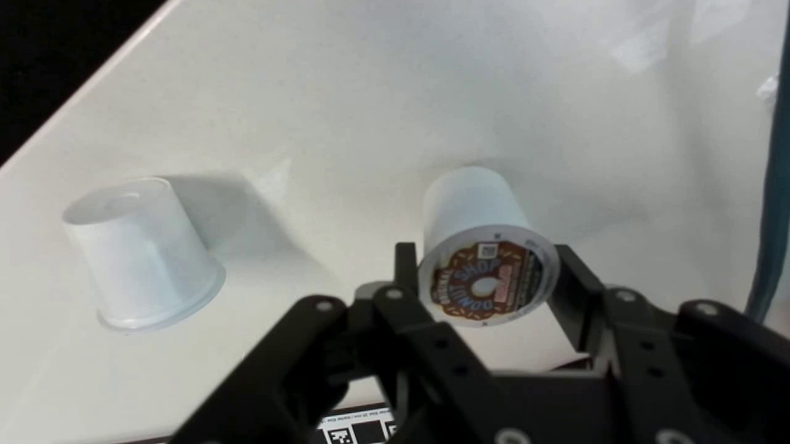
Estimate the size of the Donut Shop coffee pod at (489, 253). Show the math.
Real size: about 5.9 cm
Edges: (485, 325), (495, 172)
Apparent size = sqrt((495 - 485)^2 + (325 - 172)^2) = 153 px
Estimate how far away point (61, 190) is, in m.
0.18
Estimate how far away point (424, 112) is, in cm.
16.4
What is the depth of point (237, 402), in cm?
8.4
